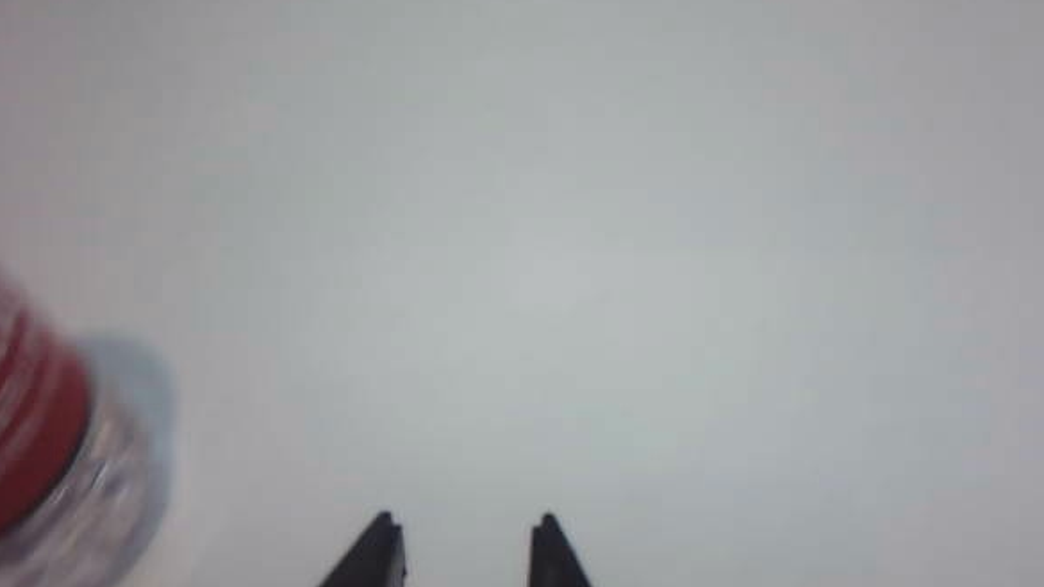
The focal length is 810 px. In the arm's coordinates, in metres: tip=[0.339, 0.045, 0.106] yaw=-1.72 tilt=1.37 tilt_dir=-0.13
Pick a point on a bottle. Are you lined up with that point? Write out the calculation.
Bottle: pixel (16, 464)
Going straight down, the gripper lands: below the image
Gap right in the image: about -0.094 m
Gap up in the image: about 0.034 m
Image right, in the arm's axes = (cos(yaw), sin(yaw)) = (cos(-1.72), sin(-1.72)) = (-0.149, -0.989)
Image up, in the arm's axes = (-sin(yaw), cos(yaw)) = (0.989, -0.149)
Move = gap right * image right + gap up * image up = -0.094 * (-0.149, -0.989) + 0.034 * (0.989, -0.149) = (0.048, 0.088) m
Target = tip + move = (0.339, 0.045) + (0.048, 0.088) = (0.387, 0.133) m
Length of the move = sqrt(0.048^2 + 0.088^2) = 0.100 m
Lined up (within 0.02 m)? 0.100 >= 0.02, so no
